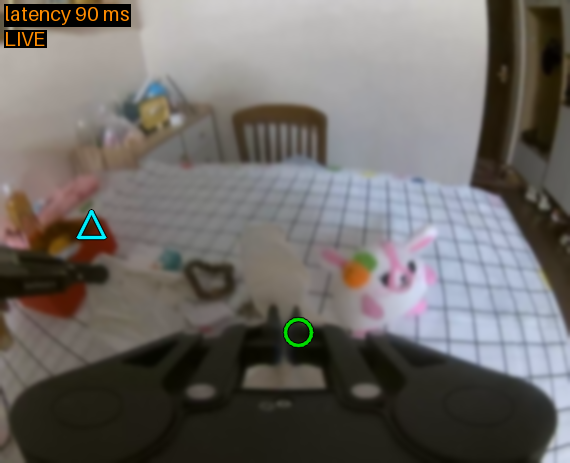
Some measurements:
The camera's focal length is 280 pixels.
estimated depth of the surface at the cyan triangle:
44 centimeters
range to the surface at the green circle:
10 centimeters
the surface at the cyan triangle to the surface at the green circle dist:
50 centimeters
